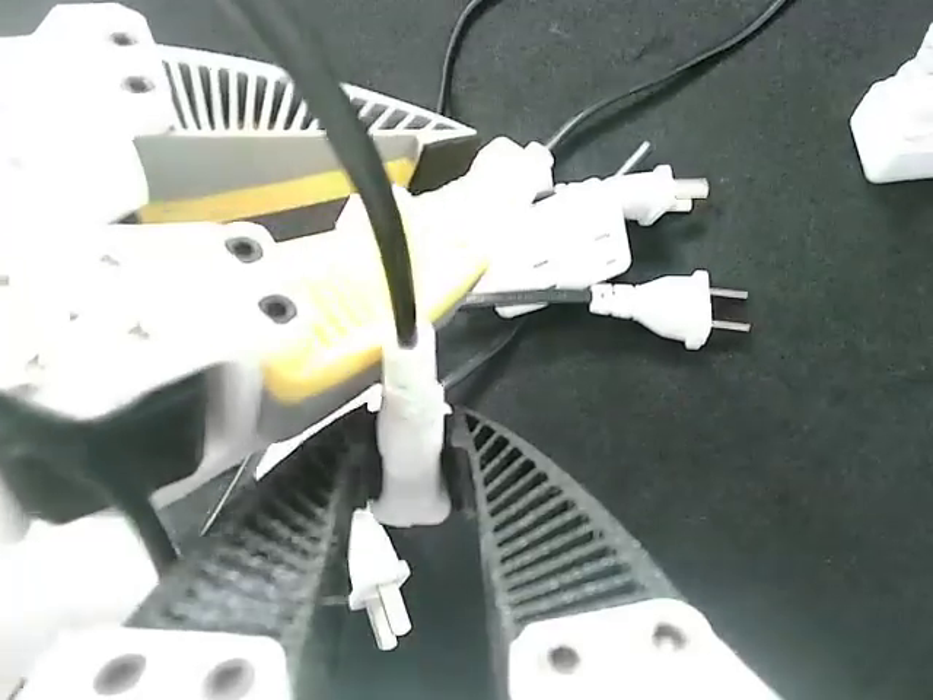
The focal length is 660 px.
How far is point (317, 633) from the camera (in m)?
0.08
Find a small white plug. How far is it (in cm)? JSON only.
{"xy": [649, 196], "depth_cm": 22.1}
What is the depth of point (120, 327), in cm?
7.5
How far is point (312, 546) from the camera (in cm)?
9.3
